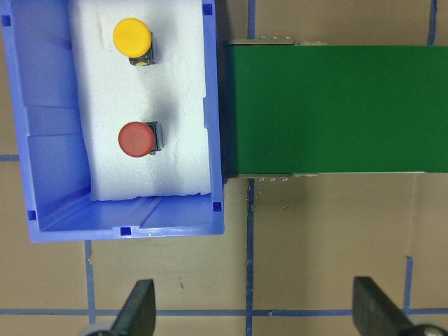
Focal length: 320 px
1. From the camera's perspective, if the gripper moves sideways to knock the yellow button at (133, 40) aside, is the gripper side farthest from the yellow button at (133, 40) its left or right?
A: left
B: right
B
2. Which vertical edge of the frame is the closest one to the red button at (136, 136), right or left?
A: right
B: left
B
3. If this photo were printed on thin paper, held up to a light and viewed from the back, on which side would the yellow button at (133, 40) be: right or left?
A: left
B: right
B
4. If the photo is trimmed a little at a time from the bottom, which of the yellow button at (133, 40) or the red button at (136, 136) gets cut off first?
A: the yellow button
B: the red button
B
